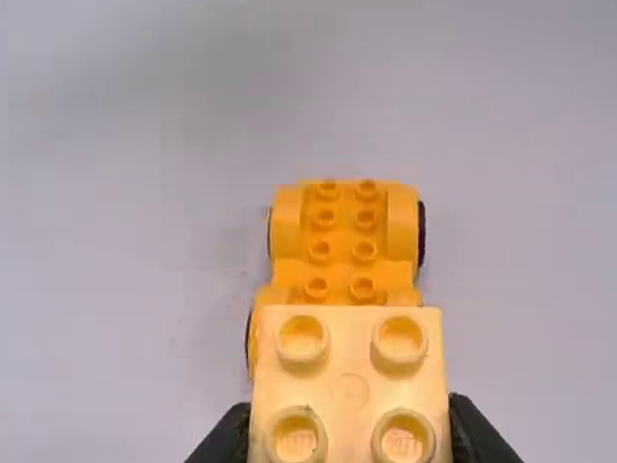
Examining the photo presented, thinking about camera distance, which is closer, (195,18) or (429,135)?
(429,135)

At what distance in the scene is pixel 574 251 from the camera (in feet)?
0.69

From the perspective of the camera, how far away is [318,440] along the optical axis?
78mm

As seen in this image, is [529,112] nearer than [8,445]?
No

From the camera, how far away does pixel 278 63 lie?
315 millimetres

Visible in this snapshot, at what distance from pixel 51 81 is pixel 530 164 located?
274 mm

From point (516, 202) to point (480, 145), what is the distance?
40 millimetres

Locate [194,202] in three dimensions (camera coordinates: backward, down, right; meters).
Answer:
(-0.249, -0.013, -0.052)

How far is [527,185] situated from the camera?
0.24m

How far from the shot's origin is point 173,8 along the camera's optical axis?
0.37m

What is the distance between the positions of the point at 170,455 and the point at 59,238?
0.12m

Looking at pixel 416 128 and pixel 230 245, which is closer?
pixel 230 245

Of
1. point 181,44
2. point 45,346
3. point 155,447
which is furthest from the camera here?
point 181,44

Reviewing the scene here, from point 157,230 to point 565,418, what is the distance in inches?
7.05

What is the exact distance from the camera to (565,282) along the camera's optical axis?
0.665ft

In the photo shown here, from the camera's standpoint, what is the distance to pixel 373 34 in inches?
12.87

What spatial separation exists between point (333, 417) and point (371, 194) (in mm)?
133

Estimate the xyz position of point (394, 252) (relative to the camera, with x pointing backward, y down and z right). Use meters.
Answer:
(-0.191, 0.008, 0.031)

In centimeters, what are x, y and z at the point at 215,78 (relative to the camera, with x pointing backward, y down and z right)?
(-31.0, -8.8, -5.3)

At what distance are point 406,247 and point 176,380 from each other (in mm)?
95

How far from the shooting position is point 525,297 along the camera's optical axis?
20.1 centimetres

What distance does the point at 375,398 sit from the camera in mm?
83

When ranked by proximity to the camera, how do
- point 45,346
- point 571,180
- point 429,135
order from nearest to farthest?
point 45,346 < point 571,180 < point 429,135
